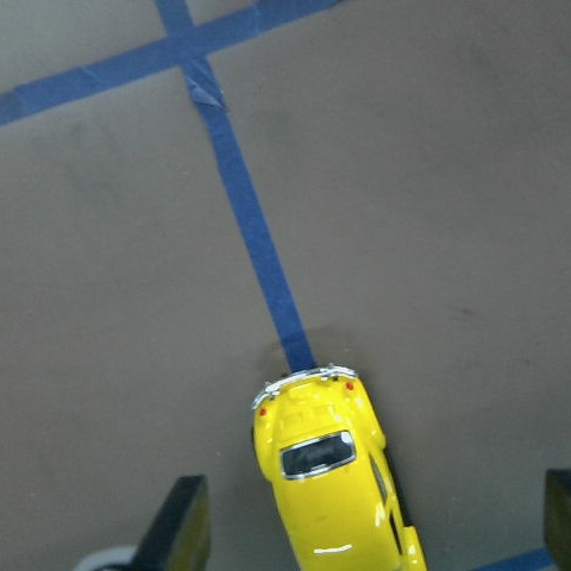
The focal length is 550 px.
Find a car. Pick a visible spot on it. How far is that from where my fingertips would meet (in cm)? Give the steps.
Where the fingertips would meet: pixel (373, 488), depth ≈ 16.0 cm
Car: pixel (320, 443), depth ≈ 18.9 cm
Forward = object depth - fingertip depth = 18.9 - 16.0 = 2.9 cm
Right of the fingertips ≈ -1.6 cm
Down from the fingertips ≈ -0.5 cm
Distance = √(forward² + right² + down²) = √(2.9² + (-1.6)² + (-0.5)²) = 3.3 cm
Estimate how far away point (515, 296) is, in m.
0.211
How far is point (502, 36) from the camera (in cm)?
19.3
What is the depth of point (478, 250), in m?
0.207
